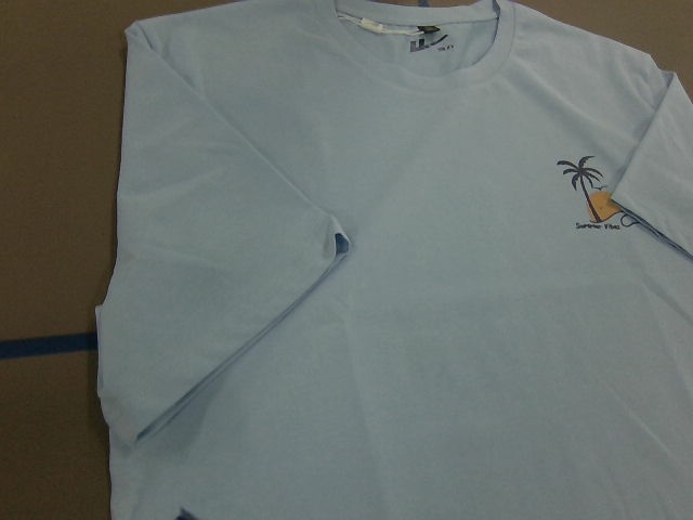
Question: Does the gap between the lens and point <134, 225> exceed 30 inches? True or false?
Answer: false

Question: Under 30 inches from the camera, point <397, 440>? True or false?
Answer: true

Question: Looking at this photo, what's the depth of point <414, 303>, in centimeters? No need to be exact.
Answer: The camera sees point <414, 303> at a depth of 33 centimeters.

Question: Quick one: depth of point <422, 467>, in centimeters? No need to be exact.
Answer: The estimated depth of point <422, 467> from the camera is 29 centimeters.

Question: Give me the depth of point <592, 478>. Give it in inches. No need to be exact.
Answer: Measured from the camera, point <592, 478> is 12 inches away.

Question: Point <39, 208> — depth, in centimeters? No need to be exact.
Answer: The range from the camera to point <39, 208> is 29 centimeters.

